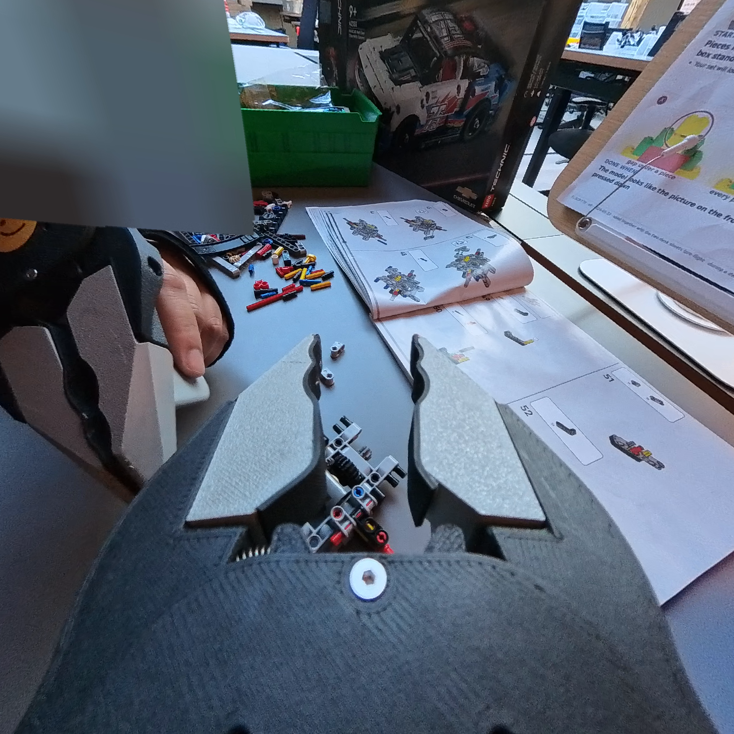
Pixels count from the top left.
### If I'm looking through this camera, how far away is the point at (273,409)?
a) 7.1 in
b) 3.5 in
b

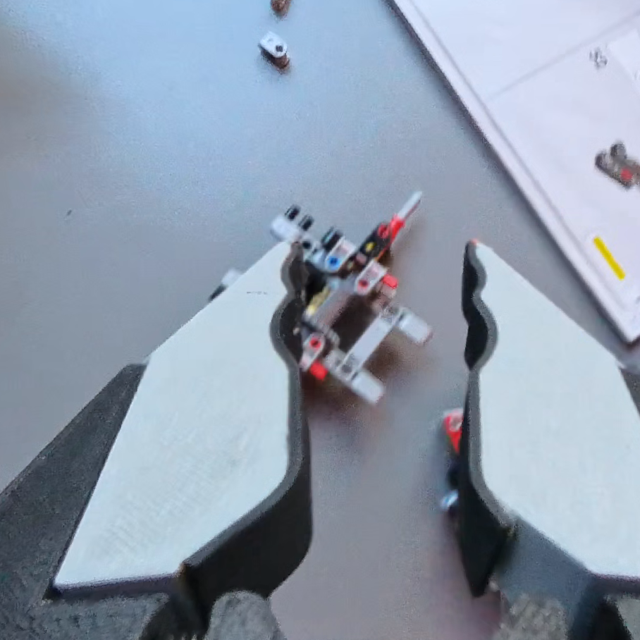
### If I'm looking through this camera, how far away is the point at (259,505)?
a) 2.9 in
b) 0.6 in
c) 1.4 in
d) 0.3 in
a

